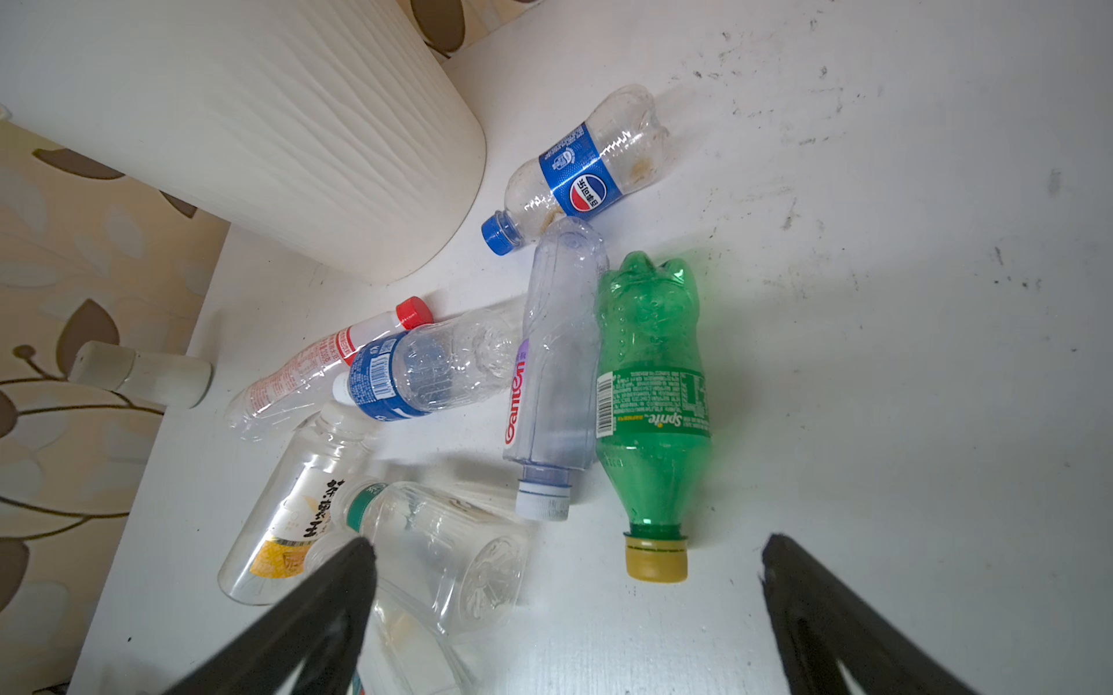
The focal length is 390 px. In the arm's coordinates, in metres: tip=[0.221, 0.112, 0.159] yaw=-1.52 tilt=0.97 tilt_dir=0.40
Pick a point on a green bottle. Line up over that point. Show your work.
Green bottle: at (651, 403)
Going straight down, the gripper lands at: (668, 541)
Offset right in the picture ≈ 0.002 m
Offset up in the picture ≈ 0.058 m
Picture right, in the arm's axes = (cos(yaw), sin(yaw)) = (cos(-1.52), sin(-1.52)) = (0.051, -0.999)
Picture up, in the arm's axes = (-sin(yaw), cos(yaw)) = (0.999, 0.051)
Move = offset right × picture right + offset up × picture up = 0.002 × (0.051, -0.999) + 0.058 × (0.999, 0.051) = (0.058, 0.001) m
New position = tip + move = (0.221, 0.112) + (0.058, 0.001) = (0.279, 0.113) m
Distance to move = √(0.058² + 0.001²) = 0.058 m
Lined up before the move (within 0.02 m)? 0.058 ≥ 0.02, so no
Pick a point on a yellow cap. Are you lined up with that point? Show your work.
Yellow cap: at (655, 560)
Going straight down, the gripper lands at: (668, 541)
Offset right in the picture ≈ -0.006 m
Offset up in the picture ≈ -0.008 m
Picture right, in the arm's axes = (cos(yaw), sin(yaw)) = (cos(-1.52), sin(-1.52)) = (0.051, -0.999)
Picture up, in the arm's axes = (-sin(yaw), cos(yaw)) = (0.999, 0.051)
Move = offset right × picture right + offset up × picture up = -0.006 × (0.051, -0.999) + (-0.008) × (0.999, 0.051) = (-0.008, 0.006) m
New position = tip + move = (0.221, 0.112) + (-0.008, 0.006) = (0.213, 0.118) m
Distance to move = √((-0.008)² + 0.006²) = 0.010 m
Lined up (within 0.02 m)? 0.010 < 0.02, so yes
